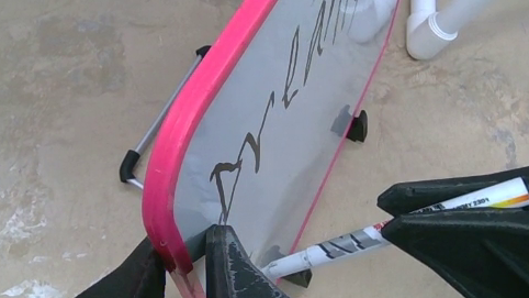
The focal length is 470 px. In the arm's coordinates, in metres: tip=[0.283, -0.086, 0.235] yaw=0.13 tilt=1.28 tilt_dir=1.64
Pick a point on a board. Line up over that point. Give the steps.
Board: pixel (265, 107)
Going straight down, the gripper lands at: (193, 233)
Offset right in the picture: about 0.020 m
Offset up in the picture: about 0.041 m
Picture right, in the arm's axes = (cos(yaw), sin(yaw)) = (cos(0.13), sin(0.13)) = (0.992, 0.130)
Picture up, in the arm's axes = (-sin(yaw), cos(yaw)) = (-0.130, 0.992)
Move = offset right * picture right + offset up * picture up = 0.020 * (0.992, 0.130) + 0.041 * (-0.130, 0.992) = (0.015, 0.043) m
Target = tip + move = (0.283, -0.086) + (0.015, 0.043) = (0.298, -0.043) m
Length of the move = sqrt(0.015^2 + 0.043^2) = 0.046 m
Lined up before moving (within 0.02 m)? 0.046 >= 0.02, so no
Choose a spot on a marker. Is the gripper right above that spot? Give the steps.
Marker: pixel (507, 195)
Going straight down, the gripper lands at: (193, 233)
Offset right in the picture: about 0.119 m
Offset up in the picture: about 0.021 m
Picture right, in the arm's axes = (cos(yaw), sin(yaw)) = (cos(0.13), sin(0.13)) = (0.992, 0.130)
Picture up, in the arm's axes = (-sin(yaw), cos(yaw)) = (-0.130, 0.992)
Move = offset right * picture right + offset up * picture up = 0.119 * (0.992, 0.130) + 0.021 * (-0.130, 0.992) = (0.115, 0.036) m
Target = tip + move = (0.283, -0.086) + (0.115, 0.036) = (0.398, -0.050) m
Length of the move = sqrt(0.115^2 + 0.036^2) = 0.121 m
Lined up (within 0.02 m)? 0.121 >= 0.02, so no
